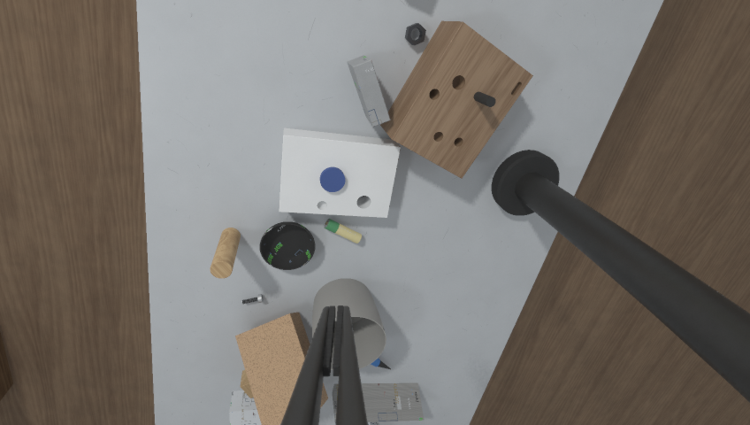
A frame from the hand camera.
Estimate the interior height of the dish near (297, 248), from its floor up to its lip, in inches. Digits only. 0.7
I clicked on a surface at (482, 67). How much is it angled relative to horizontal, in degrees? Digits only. 0
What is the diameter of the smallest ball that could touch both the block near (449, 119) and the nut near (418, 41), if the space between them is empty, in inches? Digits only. 0.3
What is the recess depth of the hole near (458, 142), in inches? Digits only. 0.6
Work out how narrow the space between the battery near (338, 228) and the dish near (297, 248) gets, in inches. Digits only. 0.7
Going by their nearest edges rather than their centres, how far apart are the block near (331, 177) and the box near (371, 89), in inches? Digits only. 0.9
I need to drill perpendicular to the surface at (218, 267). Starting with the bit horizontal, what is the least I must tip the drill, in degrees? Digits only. 89
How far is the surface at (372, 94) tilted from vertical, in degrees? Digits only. 90
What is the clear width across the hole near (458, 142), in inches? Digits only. 0.4
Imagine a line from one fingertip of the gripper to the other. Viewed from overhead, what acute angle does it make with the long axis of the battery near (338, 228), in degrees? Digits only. 34
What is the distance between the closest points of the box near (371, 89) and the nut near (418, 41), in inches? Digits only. 1.9
